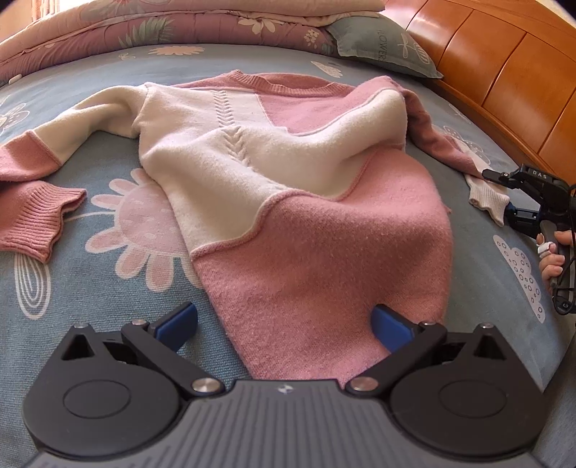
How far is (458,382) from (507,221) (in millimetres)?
394

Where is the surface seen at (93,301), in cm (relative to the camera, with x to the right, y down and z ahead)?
(-11.8, 3.6, 13.1)

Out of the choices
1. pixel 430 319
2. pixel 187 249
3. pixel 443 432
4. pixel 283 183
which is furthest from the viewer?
pixel 283 183

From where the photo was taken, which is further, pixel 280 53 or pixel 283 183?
pixel 280 53

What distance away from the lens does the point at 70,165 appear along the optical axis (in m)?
0.197

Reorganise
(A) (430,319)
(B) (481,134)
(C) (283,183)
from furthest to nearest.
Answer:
(B) (481,134) > (C) (283,183) > (A) (430,319)

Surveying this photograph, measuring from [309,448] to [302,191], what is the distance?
0.146 metres

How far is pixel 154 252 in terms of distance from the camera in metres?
0.162

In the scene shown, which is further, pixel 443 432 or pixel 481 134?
pixel 481 134

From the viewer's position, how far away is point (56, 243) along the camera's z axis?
145 mm

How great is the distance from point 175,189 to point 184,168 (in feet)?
0.058

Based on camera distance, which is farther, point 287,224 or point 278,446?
point 287,224

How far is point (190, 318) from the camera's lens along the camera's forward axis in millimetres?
129

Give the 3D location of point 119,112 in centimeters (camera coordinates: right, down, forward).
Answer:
(-18.8, -14.9, 23.5)

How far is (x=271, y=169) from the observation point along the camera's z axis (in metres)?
0.207

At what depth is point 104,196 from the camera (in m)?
0.183

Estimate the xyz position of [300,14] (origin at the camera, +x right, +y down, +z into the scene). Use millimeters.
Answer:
(51, -765, 653)

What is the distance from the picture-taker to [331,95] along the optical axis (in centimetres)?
37.2

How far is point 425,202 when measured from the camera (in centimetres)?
15.9

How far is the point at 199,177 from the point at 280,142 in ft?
0.239

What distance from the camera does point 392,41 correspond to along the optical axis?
650 mm

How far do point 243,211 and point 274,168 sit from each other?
57 millimetres

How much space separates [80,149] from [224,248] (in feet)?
0.709
